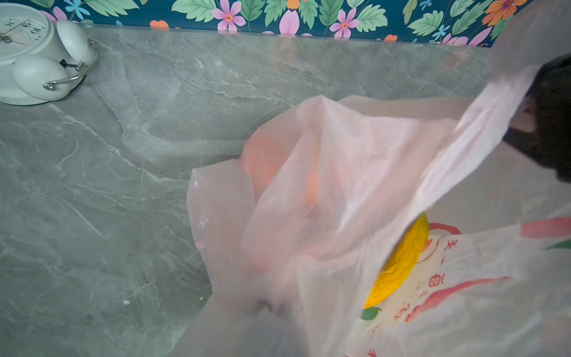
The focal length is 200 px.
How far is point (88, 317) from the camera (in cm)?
18.4
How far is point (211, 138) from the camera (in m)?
0.279
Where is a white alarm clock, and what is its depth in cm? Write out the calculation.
Pixel: (48, 56)
Edge pixels: (48, 19), (48, 101)
Apparent size = 101 − 19 = 82 px
Actual size ≈ 9.6 cm
Distance from the camera = focal length × actual size / apparent size = 200 × 9.6 / 82 = 23.4 cm
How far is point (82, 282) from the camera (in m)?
0.195
